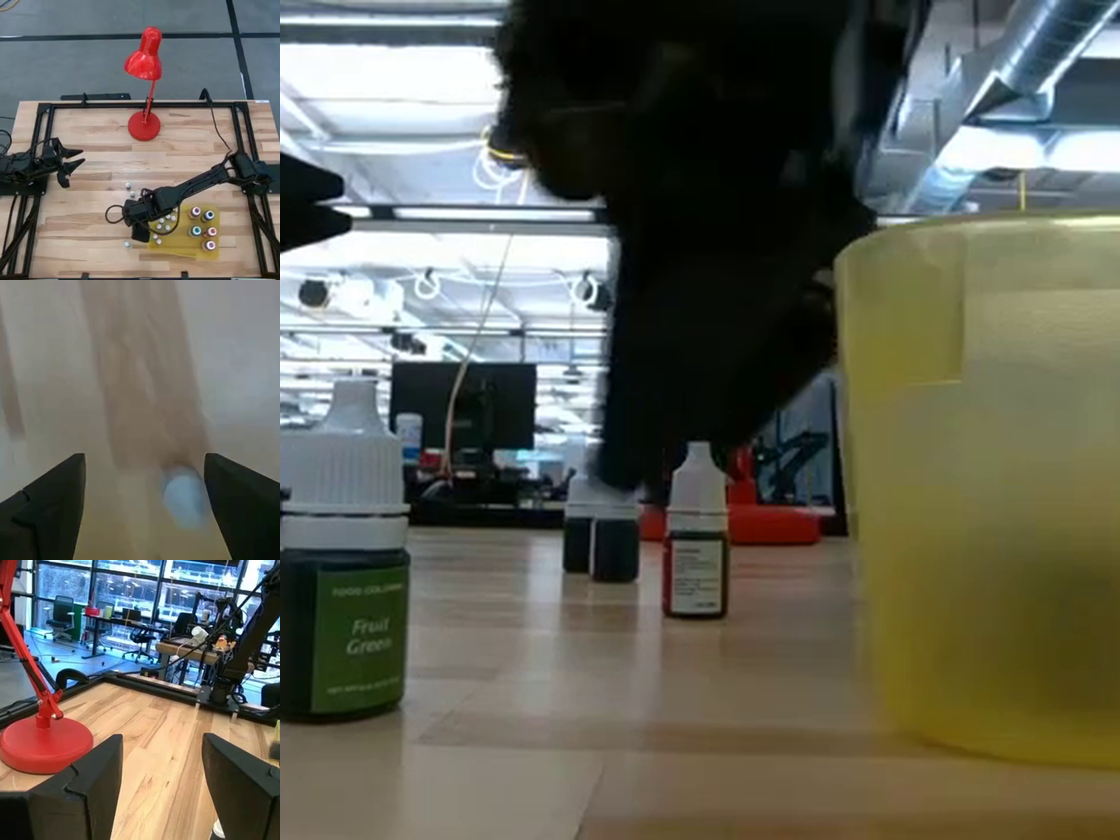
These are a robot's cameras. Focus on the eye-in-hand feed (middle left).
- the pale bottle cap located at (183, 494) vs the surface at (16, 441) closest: The pale bottle cap located at (183, 494).
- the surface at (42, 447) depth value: 14.0 centimeters.
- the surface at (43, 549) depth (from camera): 6.3 centimeters.
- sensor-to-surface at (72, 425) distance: 13.9 centimeters.
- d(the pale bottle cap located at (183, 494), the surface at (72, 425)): 6.1 centimeters.
